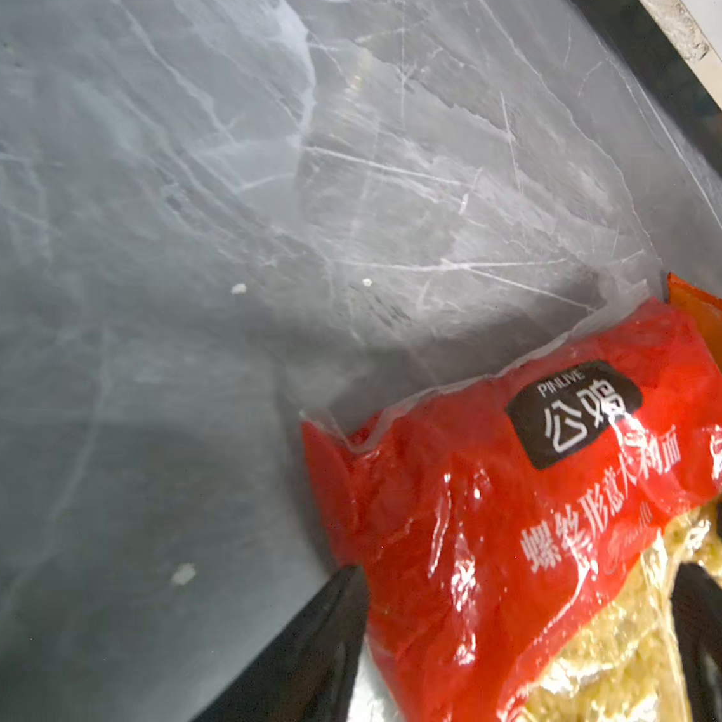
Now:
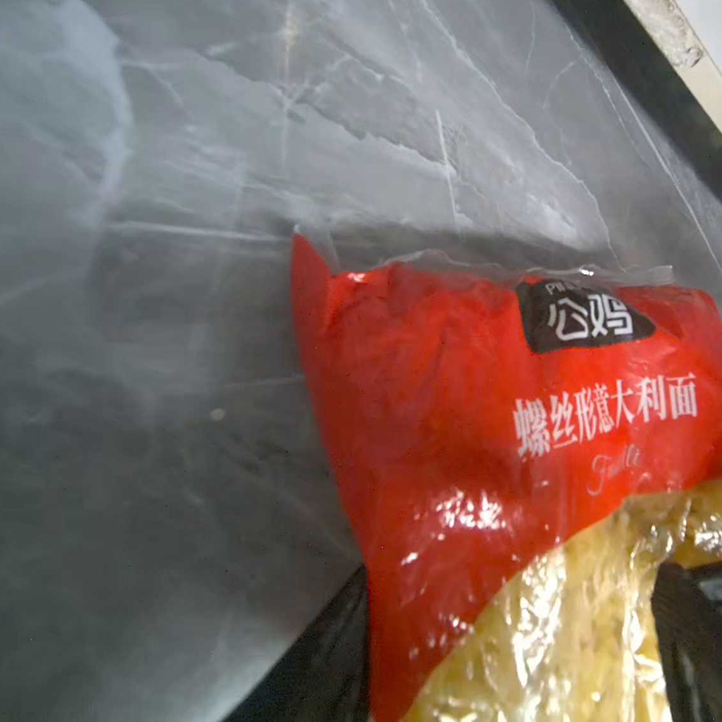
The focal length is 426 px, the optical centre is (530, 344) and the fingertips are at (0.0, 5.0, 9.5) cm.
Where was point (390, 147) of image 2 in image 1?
[470, 115]
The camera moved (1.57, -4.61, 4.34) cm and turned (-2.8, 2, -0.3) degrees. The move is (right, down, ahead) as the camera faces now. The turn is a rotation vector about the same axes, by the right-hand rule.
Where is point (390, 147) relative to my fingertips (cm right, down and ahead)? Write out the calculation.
In image 1: (470, 115)
Lens distortion: small
Corrected for the turn = (470, 115) rotated by (2.8, -2, 0.3) degrees = (454, 86)
Shift in x = 454 − 390 = 64 px
Pixels from centre = 454 − 530 = -76 px
Depth = (focal length × move right − pixels from centre × move ahead) ÷ shift = (426 × 1.57 − (-76) × 4.34) ÷ 64 = (668.82 − (-329.84)) ÷ 64 = 998.66 ÷ 64 = 15.6 cm
Right of the camera ≈ -5.1 cm
Down from the camera ≈ -6.8 cm
Offset = (right, down, depth) − fingertips = (-5.1, -6.8, 15.6) − (0.0, 5.0, 9.5) = (-5.1, -11.8, 6.1) cm
Between the fingers? no
